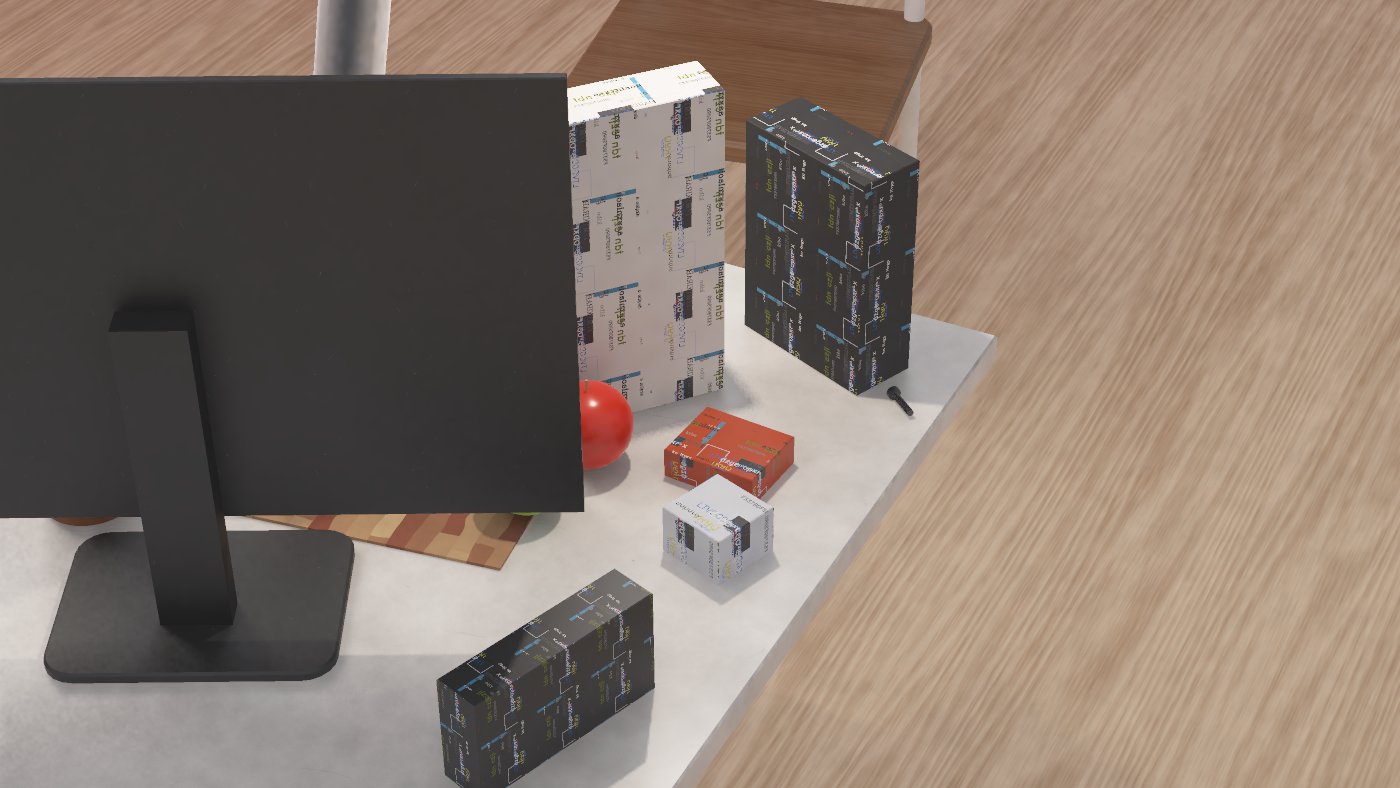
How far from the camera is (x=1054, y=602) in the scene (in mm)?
3049

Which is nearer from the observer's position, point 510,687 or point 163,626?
point 510,687

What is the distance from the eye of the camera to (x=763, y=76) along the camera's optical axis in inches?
126.32

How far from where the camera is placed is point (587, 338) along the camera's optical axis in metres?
2.008

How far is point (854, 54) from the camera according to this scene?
3.257m

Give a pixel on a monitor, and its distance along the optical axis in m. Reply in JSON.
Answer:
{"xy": [275, 342], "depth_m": 1.724}

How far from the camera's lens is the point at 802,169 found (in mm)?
2028

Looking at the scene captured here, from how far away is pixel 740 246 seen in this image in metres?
3.727

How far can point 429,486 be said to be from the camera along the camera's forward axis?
180.1 centimetres

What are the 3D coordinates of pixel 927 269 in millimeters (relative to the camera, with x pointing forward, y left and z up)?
(3672, -344, 188)

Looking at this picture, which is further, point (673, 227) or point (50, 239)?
point (673, 227)

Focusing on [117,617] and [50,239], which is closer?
[50,239]

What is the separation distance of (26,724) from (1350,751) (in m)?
1.649

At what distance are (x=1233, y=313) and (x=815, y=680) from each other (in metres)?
1.019

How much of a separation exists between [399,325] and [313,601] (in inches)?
10.58

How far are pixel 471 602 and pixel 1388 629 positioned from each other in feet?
5.022

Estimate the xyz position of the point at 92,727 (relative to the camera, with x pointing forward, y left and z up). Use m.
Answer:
(1.768, 0.442, -0.243)

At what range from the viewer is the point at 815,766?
281.6 centimetres
